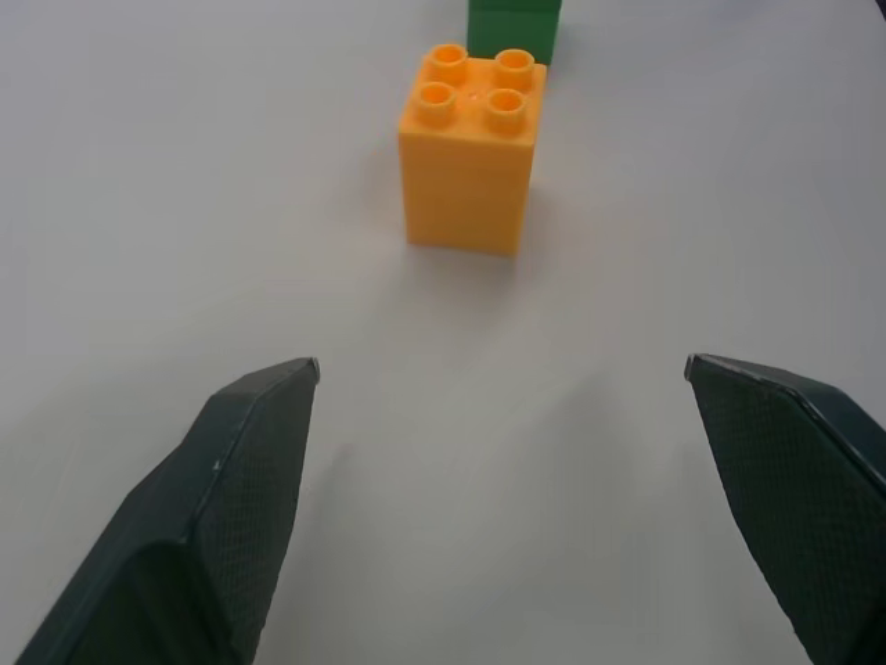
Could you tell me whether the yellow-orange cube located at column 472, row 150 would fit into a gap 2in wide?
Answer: yes
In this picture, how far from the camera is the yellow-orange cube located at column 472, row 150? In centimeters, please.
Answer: approx. 12.5cm
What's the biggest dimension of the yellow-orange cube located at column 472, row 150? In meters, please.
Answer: approx. 0.048m
